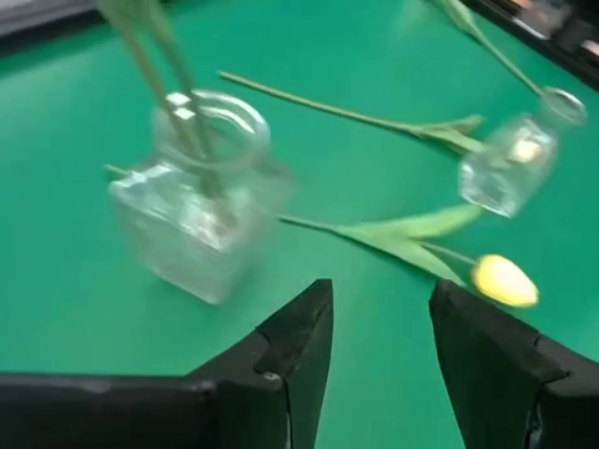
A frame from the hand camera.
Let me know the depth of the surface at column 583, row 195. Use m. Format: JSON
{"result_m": 0.409}
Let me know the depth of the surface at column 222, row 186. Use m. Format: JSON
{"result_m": 0.173}
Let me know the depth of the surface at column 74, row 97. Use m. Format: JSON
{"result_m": 0.321}
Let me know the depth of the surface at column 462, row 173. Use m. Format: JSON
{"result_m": 0.379}
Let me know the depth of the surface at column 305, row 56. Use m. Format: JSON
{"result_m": 0.421}
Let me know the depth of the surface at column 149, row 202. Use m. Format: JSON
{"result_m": 0.184}
